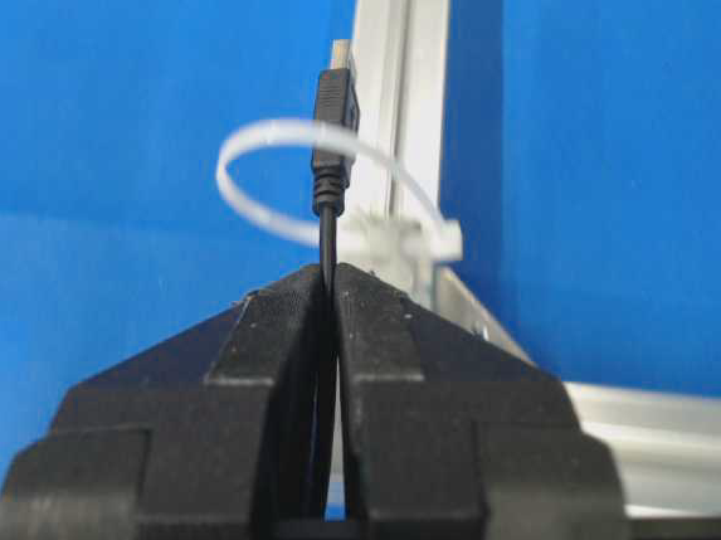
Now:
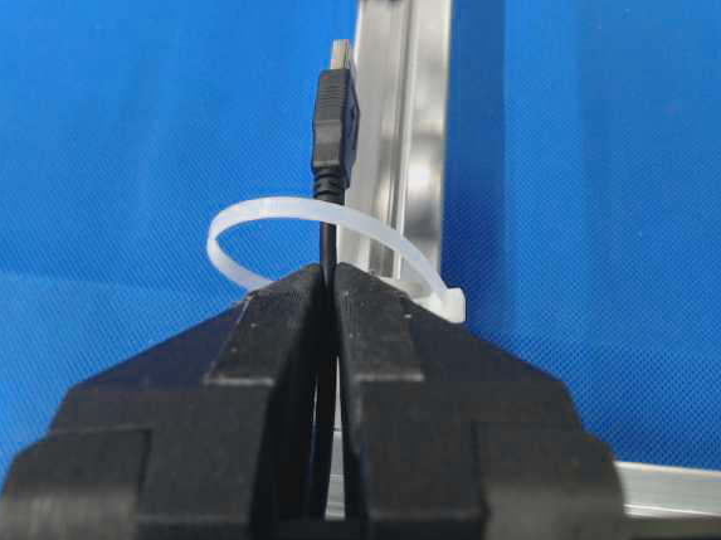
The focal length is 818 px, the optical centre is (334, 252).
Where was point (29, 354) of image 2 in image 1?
[48, 284]
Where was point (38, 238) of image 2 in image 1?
[53, 176]
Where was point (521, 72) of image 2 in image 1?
[519, 13]
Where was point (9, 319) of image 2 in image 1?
[28, 252]
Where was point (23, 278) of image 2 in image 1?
[40, 214]
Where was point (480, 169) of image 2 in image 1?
[479, 106]
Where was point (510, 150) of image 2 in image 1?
[508, 88]
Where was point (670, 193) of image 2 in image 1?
[663, 127]
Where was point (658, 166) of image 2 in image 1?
[652, 102]
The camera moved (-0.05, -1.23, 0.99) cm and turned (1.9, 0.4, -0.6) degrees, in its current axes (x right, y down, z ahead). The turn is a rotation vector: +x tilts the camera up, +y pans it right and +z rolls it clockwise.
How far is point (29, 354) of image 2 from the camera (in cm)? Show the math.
Same point in image 1: (48, 284)
Lens distortion: small
With the camera's turn undone = (48, 284) rotated by (-1.9, -0.4, 0.6) degrees = (41, 308)
Disparity in y = 308 - 354 = -46 px
Pixels from centre = 308 - 252 = 56 px
Depth = (focal length * move down - pixels from centre * move ahead) / disparity = (818 * (-1.23) - 56 * 0.99) / (-46) = (-1006.14 - 55.44) / (-46) = -1061.58 / (-46) = 23.1 cm
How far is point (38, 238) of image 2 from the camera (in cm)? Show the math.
Same point in image 1: (53, 176)
Lens distortion: small
With the camera's turn undone = (53, 176) rotated by (-1.9, -0.4, 0.6) degrees = (48, 200)
Disparity in y = 200 - 238 = -38 px
Pixels from centre = 200 - 252 = -52 px
Depth = (focal length * move down - pixels from centre * move ahead) / disparity = (818 * (-1.23) - (-52) * 0.99) / (-38) = (-1006.14 - (-51.48)) / (-38) = -954.66 / (-38) = 25.1 cm
